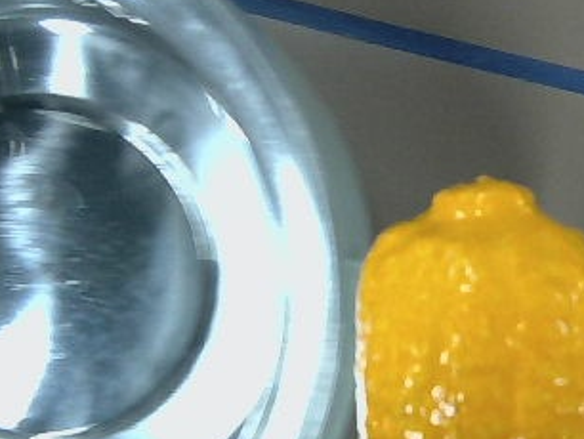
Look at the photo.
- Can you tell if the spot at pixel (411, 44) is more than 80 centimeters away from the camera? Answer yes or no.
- no
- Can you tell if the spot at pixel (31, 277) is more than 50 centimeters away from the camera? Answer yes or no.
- no
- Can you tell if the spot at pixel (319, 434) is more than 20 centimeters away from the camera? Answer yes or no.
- yes
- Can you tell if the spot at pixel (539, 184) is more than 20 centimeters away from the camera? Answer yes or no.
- yes
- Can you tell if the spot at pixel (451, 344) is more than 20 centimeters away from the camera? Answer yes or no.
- no
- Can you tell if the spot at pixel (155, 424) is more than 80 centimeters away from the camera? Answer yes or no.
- no
